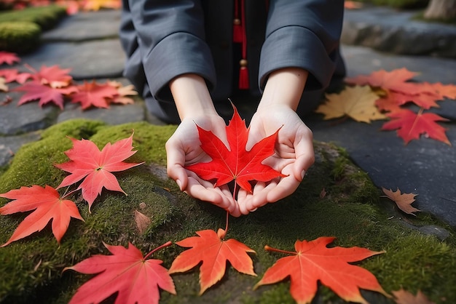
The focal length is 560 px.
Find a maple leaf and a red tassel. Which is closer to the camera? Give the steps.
Maple leaf: pixel (235, 156), depth: about 71.4 cm
Red tassel: pixel (243, 75), depth: about 99.7 cm
Depths: 71.4 < 99.7
Closer: maple leaf
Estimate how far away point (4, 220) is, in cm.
69.5
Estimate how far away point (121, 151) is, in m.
0.755
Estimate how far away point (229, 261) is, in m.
0.648
